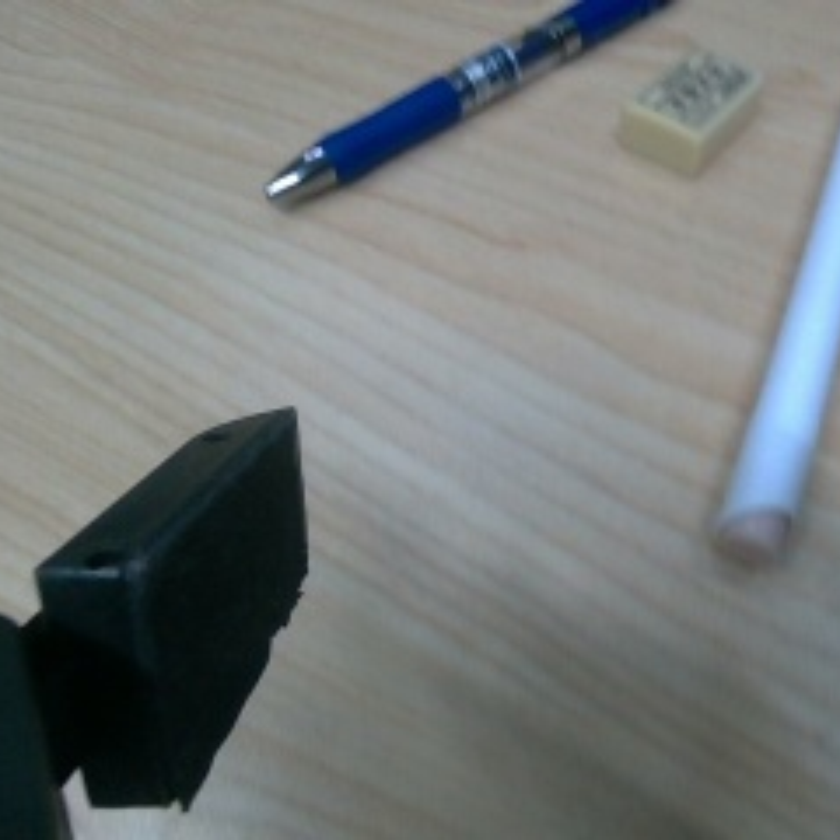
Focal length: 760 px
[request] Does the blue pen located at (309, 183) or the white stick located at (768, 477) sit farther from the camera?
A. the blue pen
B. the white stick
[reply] A.
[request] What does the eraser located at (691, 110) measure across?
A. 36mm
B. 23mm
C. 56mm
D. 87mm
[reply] B.
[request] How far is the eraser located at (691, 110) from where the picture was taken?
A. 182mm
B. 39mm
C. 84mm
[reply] A.
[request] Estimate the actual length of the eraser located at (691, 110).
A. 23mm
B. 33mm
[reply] B.
